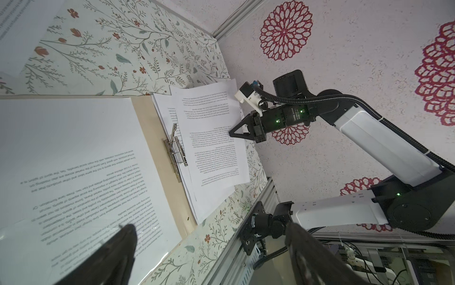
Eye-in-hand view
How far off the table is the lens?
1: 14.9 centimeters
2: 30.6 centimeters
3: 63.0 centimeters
2

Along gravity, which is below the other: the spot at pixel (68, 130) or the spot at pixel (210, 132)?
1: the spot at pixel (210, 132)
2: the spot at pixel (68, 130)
2

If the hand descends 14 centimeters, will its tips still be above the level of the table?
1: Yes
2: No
1

